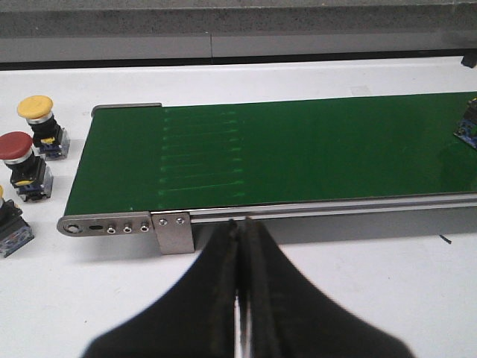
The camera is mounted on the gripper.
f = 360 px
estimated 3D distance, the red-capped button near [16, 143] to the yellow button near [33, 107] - 0.058 m
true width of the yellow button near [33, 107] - 0.037 m
